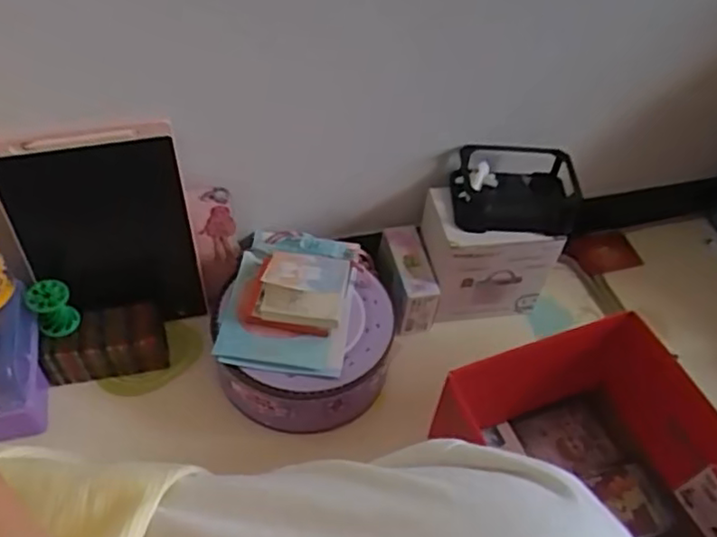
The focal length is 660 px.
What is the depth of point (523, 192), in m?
0.717
